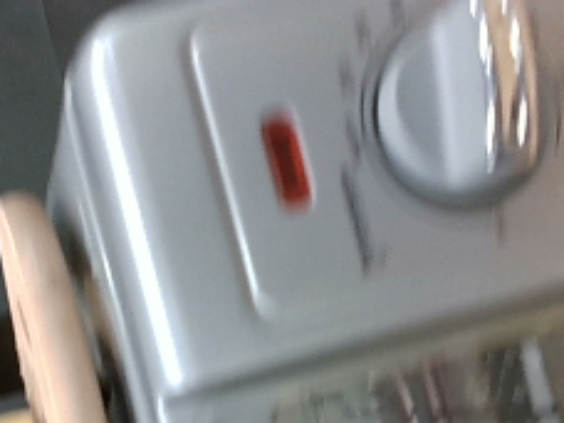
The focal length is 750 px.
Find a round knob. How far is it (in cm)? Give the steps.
Location: (456, 95)
Opposite edges: (377, 102), (538, 102)
Span in pixels = 538 - 377 = 161 px
True span ~ 3.2 cm
Distance from the camera = focal length * true span / span in pixels = 750 * 3.2 / 161 = 14.9 cm
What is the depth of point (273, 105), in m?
0.16
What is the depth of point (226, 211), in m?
0.16
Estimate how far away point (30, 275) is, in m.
0.18
